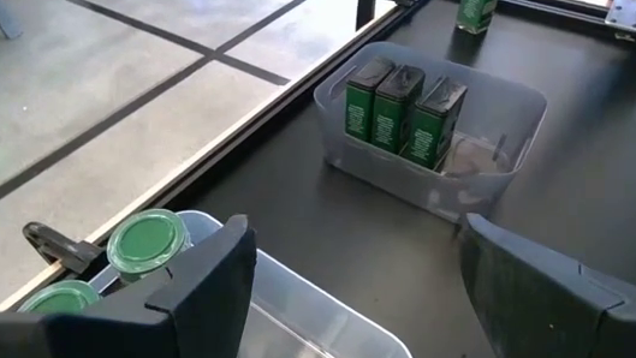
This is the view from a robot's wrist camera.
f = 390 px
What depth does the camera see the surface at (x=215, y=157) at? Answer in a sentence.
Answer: That's 42.2 cm.
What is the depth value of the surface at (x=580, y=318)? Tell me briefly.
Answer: Depth: 6.2 cm.
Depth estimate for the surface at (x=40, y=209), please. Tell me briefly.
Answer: Close to 147.4 cm.
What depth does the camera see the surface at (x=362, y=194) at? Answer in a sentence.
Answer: The camera is 40.5 cm from the surface at (x=362, y=194).
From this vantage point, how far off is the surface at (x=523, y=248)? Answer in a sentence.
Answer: It's about 8.1 cm away.
